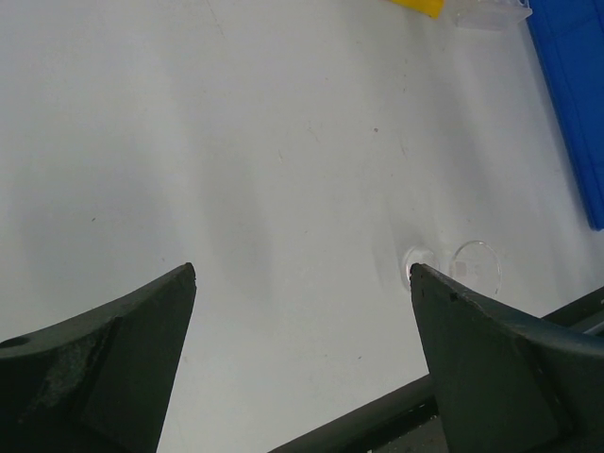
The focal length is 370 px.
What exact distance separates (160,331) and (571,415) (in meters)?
0.106

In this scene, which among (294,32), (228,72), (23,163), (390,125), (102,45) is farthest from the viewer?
(390,125)

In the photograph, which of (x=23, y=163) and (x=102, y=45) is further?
(x=102, y=45)

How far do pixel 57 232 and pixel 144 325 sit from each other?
195 millimetres

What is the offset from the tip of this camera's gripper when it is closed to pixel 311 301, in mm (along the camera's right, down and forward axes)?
(8, 45, 172)

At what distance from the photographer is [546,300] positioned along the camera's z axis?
437mm

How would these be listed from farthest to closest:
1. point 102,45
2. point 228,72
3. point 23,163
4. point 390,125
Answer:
point 390,125 → point 228,72 → point 102,45 → point 23,163

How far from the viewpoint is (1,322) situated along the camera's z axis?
0.237 meters

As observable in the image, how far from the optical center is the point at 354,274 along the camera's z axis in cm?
33.9

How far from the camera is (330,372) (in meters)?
0.325

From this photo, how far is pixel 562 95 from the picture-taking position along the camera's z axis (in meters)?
0.448

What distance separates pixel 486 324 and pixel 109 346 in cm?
8.8

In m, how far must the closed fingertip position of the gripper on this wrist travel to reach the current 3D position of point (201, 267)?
0.160

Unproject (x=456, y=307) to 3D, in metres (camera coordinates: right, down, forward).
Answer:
(0.042, 0.021, 0.101)

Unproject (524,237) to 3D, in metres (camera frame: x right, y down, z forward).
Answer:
(0.256, 0.009, 0.428)

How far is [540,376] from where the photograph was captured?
65mm

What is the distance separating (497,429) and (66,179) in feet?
0.933

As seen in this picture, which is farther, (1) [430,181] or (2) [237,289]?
(1) [430,181]

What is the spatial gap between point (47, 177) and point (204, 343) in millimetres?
163

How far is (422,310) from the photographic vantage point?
13.2cm

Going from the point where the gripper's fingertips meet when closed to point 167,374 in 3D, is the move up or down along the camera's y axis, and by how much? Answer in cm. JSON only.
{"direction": "down", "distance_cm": 3.0}

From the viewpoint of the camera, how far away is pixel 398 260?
359 mm

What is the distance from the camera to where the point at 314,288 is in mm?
323

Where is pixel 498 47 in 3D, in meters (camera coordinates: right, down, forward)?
(0.229, -0.215, 0.431)

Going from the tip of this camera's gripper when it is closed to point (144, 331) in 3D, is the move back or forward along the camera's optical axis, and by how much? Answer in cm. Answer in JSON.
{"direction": "back", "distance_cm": 4.4}

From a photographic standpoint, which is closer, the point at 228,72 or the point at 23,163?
the point at 23,163

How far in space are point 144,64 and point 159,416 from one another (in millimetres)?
260
